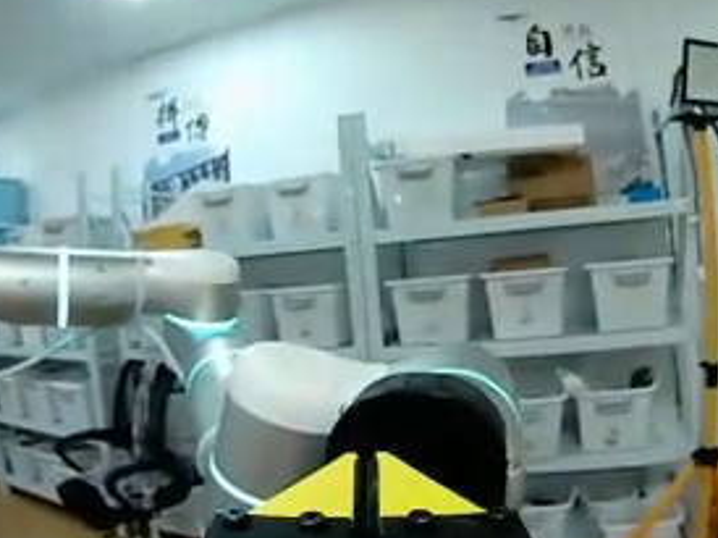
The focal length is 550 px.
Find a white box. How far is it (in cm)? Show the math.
Position in the image: (431, 303)
Endpoints: (394, 313), (467, 308)
Size in the image = √((467 − 394)² + (313 − 308)²) = 73 px
True size ≈ 25.1 cm
Distance = focal length × true size ÷ size in the image = 550 × 25.1 ÷ 73 = 189.1 cm
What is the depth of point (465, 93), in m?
2.35
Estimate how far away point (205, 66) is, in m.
2.81
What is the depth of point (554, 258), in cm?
214.7
